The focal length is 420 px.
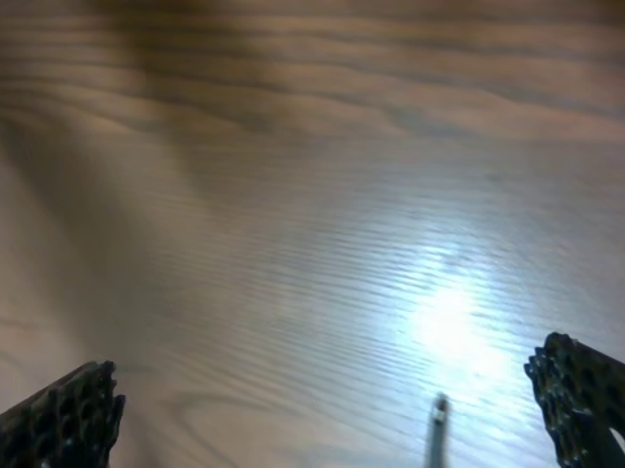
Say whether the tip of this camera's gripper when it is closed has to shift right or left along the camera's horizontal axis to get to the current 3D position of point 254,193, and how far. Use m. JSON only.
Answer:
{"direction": "left", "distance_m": 0.031}

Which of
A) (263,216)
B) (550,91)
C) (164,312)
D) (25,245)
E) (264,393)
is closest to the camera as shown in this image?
(550,91)

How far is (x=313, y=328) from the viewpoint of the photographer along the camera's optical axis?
0.800 ft

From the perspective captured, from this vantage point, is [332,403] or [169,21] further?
[332,403]

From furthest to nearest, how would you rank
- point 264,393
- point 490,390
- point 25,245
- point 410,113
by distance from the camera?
point 25,245 → point 264,393 → point 490,390 → point 410,113

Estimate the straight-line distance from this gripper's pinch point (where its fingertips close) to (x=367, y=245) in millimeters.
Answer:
124

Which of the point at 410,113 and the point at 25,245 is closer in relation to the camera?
the point at 410,113

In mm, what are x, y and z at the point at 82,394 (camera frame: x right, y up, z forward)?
(-47, -33, 85)

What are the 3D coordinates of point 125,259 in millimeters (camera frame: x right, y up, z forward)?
(-134, -18, 302)

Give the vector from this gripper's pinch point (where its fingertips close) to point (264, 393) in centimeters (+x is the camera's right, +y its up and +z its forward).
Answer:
(-3.0, -7.0, 18.2)

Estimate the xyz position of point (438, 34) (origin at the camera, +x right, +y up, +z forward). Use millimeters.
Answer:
(51, 81, 171)

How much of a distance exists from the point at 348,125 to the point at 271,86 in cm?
4.5

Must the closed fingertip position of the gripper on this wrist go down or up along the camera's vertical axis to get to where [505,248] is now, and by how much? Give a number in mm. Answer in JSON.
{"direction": "up", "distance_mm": 28}

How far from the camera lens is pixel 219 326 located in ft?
0.915

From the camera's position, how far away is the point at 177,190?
0.852 ft

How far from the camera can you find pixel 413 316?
0.213m

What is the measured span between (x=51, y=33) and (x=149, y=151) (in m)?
0.104

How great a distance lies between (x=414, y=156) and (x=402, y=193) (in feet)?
0.058

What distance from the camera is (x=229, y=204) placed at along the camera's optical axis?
0.245 m

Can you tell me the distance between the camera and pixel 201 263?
0.269 meters

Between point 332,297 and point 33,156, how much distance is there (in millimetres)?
256

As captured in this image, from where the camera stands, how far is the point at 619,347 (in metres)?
0.175

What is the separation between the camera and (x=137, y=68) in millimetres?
245

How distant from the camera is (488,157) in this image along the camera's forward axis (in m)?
0.176

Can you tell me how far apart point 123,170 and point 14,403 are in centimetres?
36.0

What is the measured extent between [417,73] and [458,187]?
5.2 cm

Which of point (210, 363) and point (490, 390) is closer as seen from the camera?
point (490, 390)
